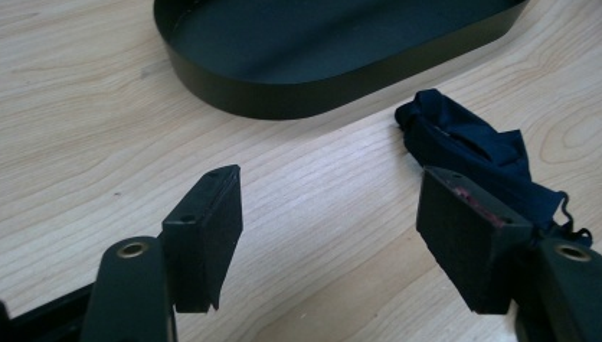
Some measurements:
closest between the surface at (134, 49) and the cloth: The cloth.
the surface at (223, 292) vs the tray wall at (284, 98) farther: The tray wall at (284, 98).
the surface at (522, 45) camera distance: 0.236 m.
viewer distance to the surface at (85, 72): 0.202 m.
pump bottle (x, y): No pump bottle in view.
